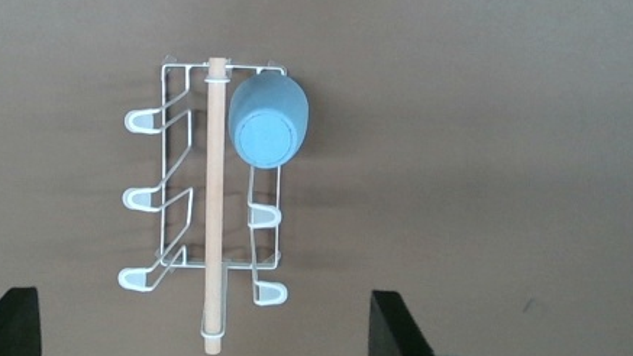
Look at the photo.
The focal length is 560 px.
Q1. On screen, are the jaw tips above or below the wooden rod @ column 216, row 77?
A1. The jaw tips appear below the wooden rod @ column 216, row 77 in the 2D image.

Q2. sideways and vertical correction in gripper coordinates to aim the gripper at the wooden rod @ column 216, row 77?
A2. Move 0.8 centimetres left and 6.5 centimetres up.

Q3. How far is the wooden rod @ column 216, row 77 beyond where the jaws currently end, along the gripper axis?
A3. Close to 28.4 centimetres.

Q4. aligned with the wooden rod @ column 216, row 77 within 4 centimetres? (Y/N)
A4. N.

